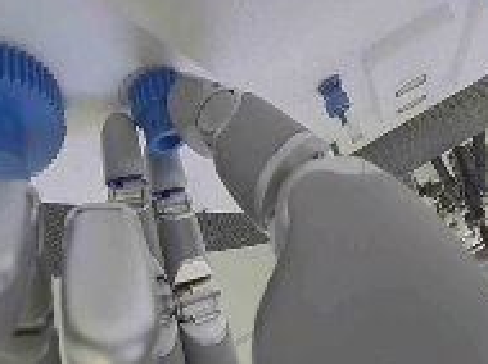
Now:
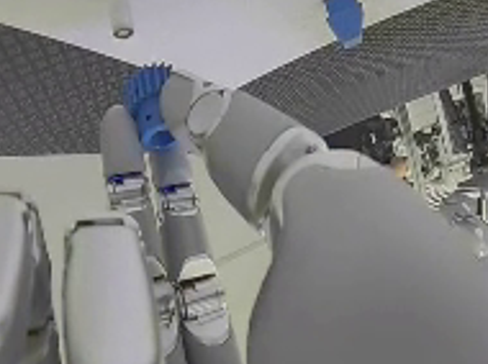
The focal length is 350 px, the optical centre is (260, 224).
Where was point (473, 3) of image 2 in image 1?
[434, 105]
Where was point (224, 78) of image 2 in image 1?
hidden
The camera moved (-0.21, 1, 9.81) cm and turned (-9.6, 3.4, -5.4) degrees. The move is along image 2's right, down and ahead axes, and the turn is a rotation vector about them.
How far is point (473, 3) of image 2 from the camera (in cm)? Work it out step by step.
Match in image 1: (434, 105)
Lens distortion: too large to triangulate
Depth by eye ≈ 24.4 cm
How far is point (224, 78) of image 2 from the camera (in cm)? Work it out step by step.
Match in image 1: hidden, so can't triangulate
Depth by eye ≈ 25.7 cm
